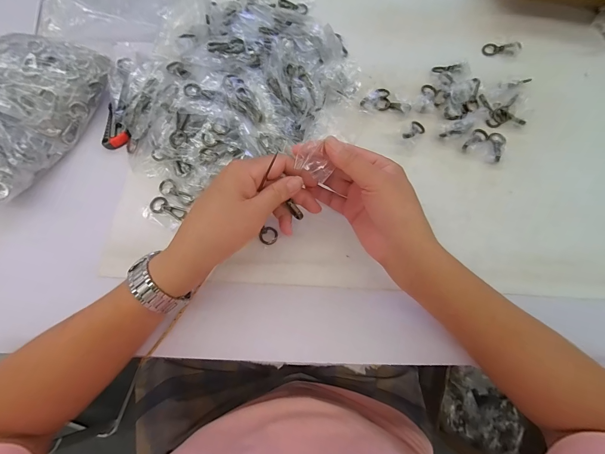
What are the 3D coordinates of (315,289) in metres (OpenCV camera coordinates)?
(0.016, 0.075, 0.353)

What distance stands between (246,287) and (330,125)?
249 mm

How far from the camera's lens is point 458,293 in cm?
27.1

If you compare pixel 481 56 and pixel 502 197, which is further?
pixel 481 56

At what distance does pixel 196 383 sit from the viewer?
461 millimetres

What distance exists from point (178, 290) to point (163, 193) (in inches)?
6.48

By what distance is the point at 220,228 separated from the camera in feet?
0.877

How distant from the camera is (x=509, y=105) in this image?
41.2cm

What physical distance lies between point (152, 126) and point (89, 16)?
0.234 metres

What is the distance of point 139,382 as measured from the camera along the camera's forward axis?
0.497 metres

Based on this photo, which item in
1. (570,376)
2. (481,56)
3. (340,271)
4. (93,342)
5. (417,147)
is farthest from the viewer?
(481,56)

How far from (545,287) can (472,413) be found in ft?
2.088

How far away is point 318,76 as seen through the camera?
1.361 feet

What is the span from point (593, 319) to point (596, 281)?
0.110 meters

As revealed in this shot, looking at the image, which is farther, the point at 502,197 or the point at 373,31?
the point at 373,31

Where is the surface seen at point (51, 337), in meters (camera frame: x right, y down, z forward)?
(-0.232, 0.102, 0.272)

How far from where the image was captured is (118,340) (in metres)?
0.291

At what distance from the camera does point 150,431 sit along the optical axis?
0.439 m

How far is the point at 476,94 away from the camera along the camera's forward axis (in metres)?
0.425

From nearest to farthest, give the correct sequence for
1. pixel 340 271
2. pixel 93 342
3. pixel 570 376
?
pixel 570 376 < pixel 93 342 < pixel 340 271

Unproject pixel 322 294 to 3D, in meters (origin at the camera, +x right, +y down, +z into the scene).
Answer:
(0.023, 0.081, 0.352)

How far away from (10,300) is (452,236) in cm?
124.4

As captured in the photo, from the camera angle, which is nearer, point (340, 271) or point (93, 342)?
point (93, 342)
